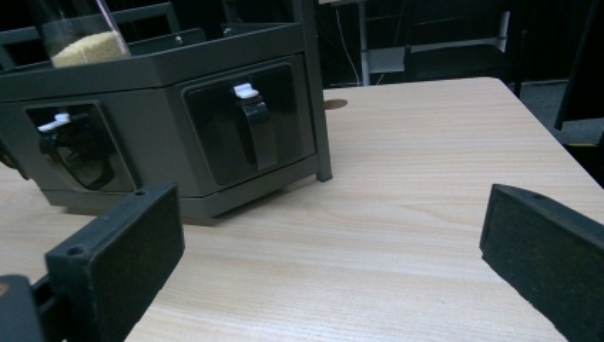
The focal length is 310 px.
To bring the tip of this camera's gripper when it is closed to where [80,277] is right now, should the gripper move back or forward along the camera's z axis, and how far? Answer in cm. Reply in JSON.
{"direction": "back", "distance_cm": 5.6}

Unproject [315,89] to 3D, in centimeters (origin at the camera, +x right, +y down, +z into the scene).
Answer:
(1.4, -8.1, 30.6)

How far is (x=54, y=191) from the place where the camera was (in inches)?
13.61

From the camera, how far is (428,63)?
144.6cm

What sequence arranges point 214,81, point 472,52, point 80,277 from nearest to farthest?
1. point 80,277
2. point 214,81
3. point 472,52

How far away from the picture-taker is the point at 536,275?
0.075 m

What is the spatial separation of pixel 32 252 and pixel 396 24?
2.124m

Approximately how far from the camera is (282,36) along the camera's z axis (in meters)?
0.273

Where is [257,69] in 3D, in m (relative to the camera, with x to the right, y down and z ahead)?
(-0.039, -0.088, 0.269)

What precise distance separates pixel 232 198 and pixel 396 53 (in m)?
2.010

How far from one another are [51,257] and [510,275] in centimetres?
10.5

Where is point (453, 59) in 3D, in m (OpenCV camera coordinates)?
(0.714, -0.526, 1.448)

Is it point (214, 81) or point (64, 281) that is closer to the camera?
point (64, 281)

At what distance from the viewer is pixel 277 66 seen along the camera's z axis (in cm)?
27.7

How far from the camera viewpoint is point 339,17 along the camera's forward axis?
6.849 feet

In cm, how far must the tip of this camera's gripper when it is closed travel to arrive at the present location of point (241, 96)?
17.0

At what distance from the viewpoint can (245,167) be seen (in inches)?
11.57

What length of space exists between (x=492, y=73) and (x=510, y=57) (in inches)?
5.81

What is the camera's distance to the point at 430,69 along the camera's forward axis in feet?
4.467

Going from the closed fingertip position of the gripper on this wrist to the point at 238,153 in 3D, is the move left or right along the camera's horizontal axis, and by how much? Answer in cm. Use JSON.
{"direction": "left", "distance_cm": 6.7}

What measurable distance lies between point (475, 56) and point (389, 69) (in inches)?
26.76

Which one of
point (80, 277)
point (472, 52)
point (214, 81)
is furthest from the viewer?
point (472, 52)

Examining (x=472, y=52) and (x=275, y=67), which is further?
(x=472, y=52)

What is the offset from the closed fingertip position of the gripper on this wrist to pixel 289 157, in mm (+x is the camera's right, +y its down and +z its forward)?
(-21, -20, 204)

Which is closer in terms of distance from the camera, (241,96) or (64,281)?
(64,281)

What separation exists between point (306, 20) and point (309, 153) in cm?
12.7

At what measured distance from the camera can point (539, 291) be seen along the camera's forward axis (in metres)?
0.074
